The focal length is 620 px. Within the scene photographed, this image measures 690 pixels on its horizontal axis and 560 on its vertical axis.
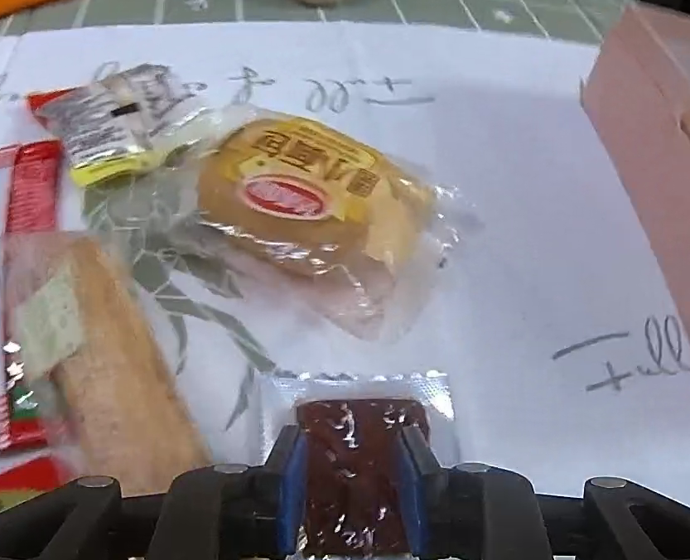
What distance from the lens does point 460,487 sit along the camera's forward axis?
9.8 centimetres

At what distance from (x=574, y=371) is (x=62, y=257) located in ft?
0.59

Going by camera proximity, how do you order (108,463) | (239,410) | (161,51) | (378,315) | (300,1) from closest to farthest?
(108,463)
(239,410)
(378,315)
(161,51)
(300,1)

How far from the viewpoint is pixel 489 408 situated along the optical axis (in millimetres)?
204

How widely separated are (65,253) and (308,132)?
0.321 feet

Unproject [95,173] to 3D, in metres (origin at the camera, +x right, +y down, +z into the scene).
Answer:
(-0.097, -0.042, 0.226)

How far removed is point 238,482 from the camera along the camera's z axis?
0.312 feet

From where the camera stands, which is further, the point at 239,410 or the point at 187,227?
the point at 187,227

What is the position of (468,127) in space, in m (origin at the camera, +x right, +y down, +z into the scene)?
(0.060, -0.075, 0.295)

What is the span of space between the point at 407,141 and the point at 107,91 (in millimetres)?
138

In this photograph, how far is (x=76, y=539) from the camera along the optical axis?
0.240 feet

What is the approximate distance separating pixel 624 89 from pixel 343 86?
0.14 metres

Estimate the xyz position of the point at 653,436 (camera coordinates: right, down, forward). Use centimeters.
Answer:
(11.4, 5.7, 20.5)

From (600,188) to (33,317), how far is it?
0.25 m

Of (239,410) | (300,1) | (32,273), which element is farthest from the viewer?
(300,1)

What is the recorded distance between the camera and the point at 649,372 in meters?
0.22

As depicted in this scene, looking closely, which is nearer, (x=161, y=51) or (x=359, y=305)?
(x=359, y=305)

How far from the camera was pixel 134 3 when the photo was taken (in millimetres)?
329

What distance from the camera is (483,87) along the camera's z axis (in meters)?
0.32

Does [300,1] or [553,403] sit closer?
[553,403]

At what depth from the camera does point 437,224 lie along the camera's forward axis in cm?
25.2

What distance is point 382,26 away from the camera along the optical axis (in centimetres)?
34.5

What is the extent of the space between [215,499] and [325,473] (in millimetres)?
63
